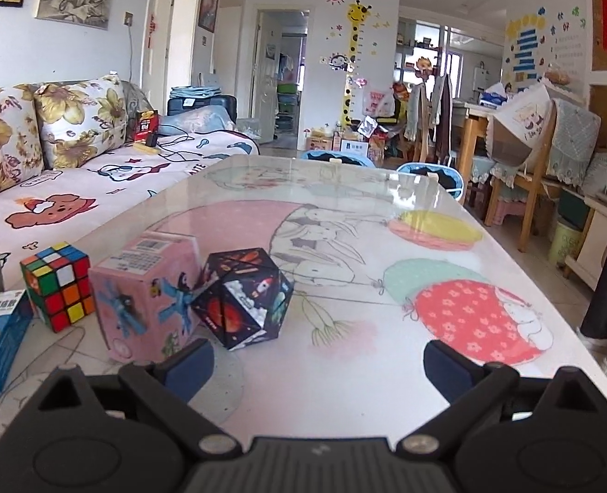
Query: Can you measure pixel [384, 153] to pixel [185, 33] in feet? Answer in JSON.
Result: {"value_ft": 8.0}
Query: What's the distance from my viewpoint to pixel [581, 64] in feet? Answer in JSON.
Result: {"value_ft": 4.4}
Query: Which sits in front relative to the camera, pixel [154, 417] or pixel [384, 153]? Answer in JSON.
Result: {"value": "pixel [154, 417]"}
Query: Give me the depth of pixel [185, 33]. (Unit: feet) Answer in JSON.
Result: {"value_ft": 7.5}
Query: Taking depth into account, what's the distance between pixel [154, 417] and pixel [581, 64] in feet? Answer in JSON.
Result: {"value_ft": 7.9}
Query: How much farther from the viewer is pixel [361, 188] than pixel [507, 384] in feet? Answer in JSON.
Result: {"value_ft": 1.9}
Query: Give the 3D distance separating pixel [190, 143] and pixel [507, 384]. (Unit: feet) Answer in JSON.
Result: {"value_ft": 5.0}
